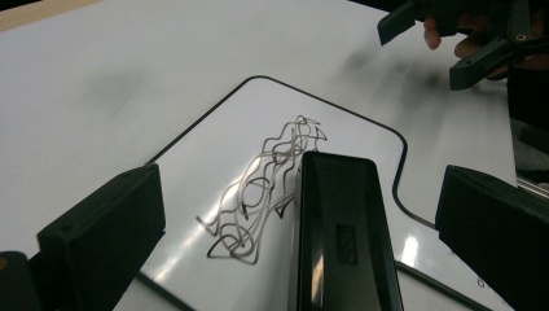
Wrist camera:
Depth reading at the scribble at x=266, y=188 in cm? Answer: 19.2
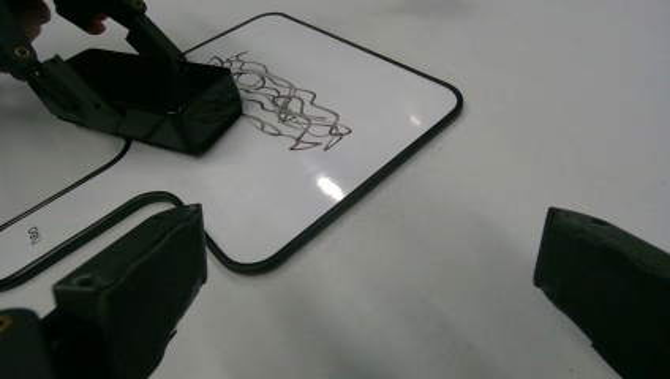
Depth reading at pixel x=522, y=348 in cm? Answer: 11.5
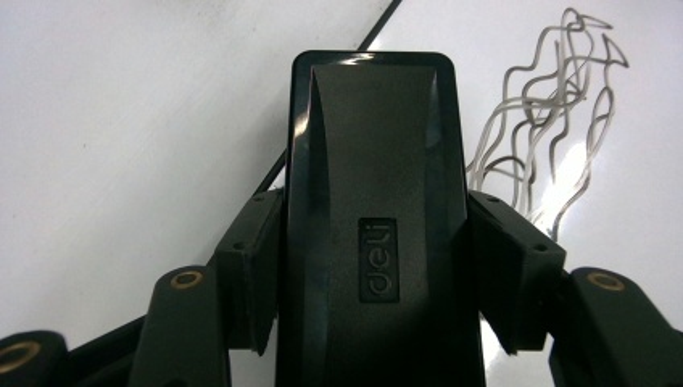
Depth reading at pixel x=591, y=171 in cm? Answer: 13.0
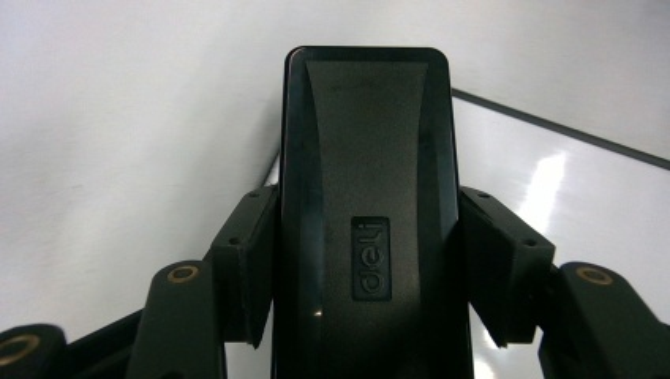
Depth reading at the black stapler at x=368, y=213 in cm? Answer: 8.0
